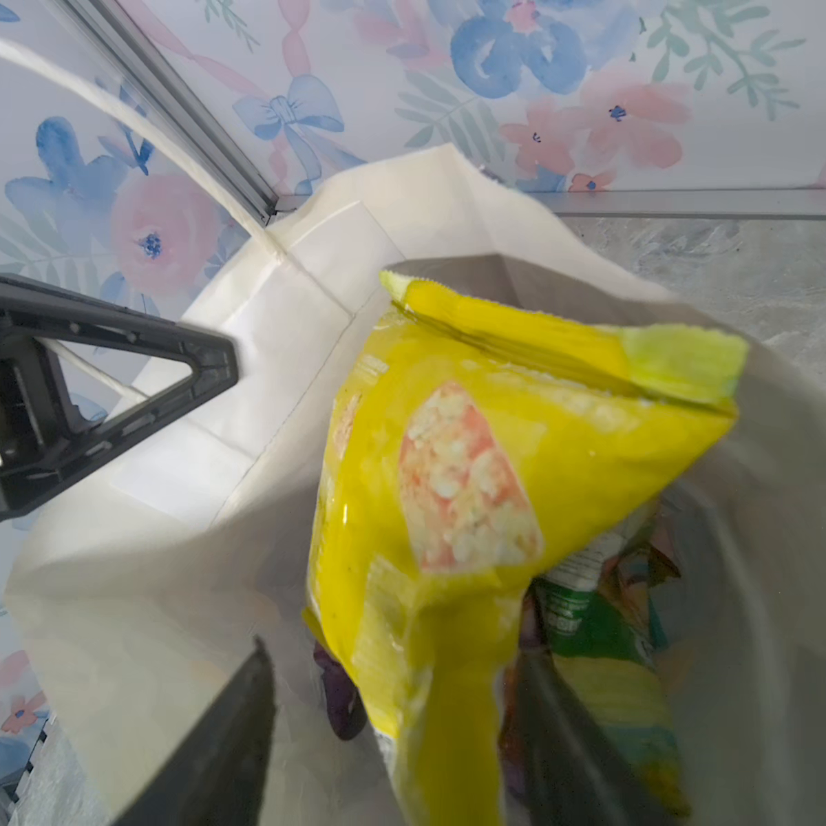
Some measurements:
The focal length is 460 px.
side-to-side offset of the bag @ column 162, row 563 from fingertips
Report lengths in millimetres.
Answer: 92 millimetres left
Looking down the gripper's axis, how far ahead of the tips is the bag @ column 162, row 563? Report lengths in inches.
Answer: 3.2 inches
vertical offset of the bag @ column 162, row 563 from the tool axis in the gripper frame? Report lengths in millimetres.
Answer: 46 millimetres down
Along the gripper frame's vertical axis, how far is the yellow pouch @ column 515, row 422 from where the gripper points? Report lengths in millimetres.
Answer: 44 millimetres up
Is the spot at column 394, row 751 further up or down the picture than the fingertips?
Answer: down
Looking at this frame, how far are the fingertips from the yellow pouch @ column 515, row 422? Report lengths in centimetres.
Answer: 5.5 centimetres
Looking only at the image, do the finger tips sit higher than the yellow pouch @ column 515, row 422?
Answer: no
